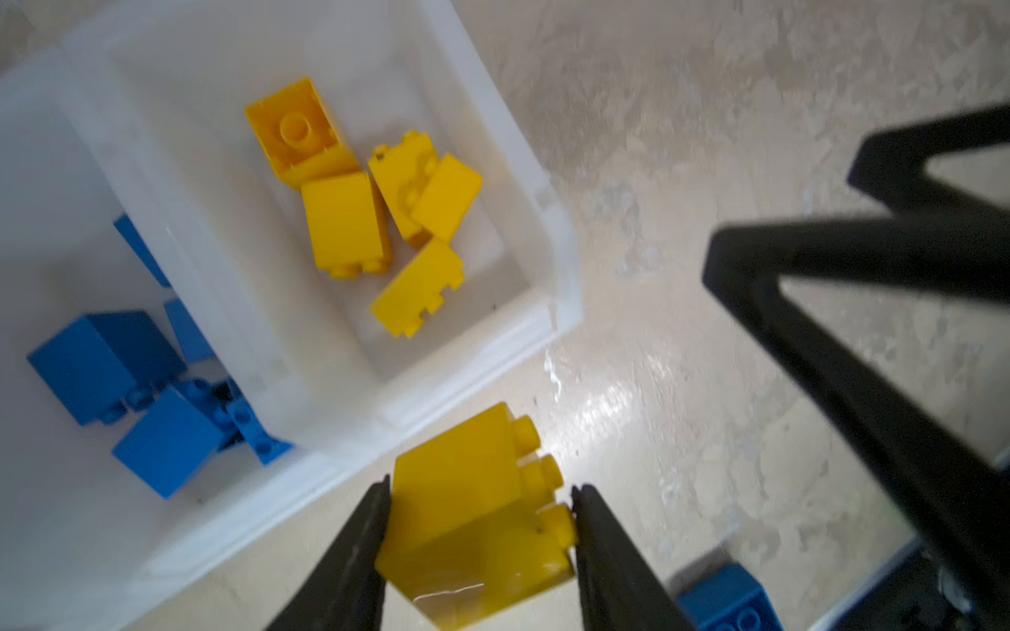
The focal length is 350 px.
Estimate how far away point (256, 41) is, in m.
0.14
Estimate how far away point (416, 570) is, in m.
0.08
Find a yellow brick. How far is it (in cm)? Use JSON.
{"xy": [345, 213], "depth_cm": 16.2}
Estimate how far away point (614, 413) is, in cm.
21.2
